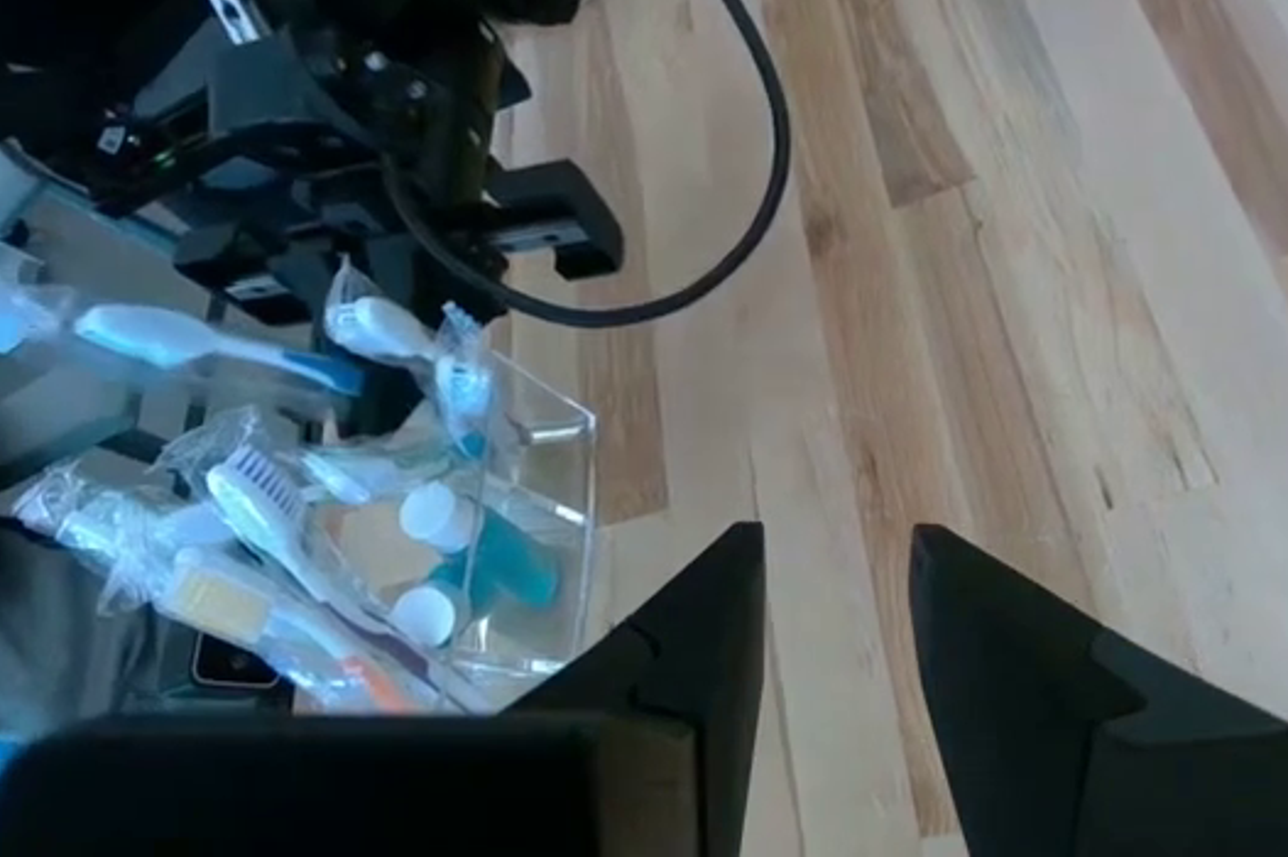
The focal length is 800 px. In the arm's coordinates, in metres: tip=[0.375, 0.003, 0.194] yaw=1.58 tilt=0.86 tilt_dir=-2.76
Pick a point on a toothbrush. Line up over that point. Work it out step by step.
Toothbrush: at (165, 339)
Going straight down, the gripper lands at: (1015, 691)
Offset right in the picture ≈ -0.205 m
Offset up in the picture ≈ 0.087 m
Picture right, in the arm's axes = (cos(yaw), sin(yaw)) = (cos(1.58), sin(1.58)) = (-0.009, 1.000)
Picture up, in the arm's axes = (-sin(yaw), cos(yaw)) = (-1.000, -0.009)
Move = offset right × picture right + offset up × picture up = -0.205 × (-0.009, 1.000) + 0.087 × (-1.000, -0.009) = (-0.085, -0.206) m
Target = tip + move = (0.375, 0.003) + (-0.085, -0.206) = (0.290, -0.203) m
Distance to move = √((-0.085)² + (-0.206)²) = 0.223 m
Lined up before the move (within 0.02 m)? 0.223 ≥ 0.02, so no
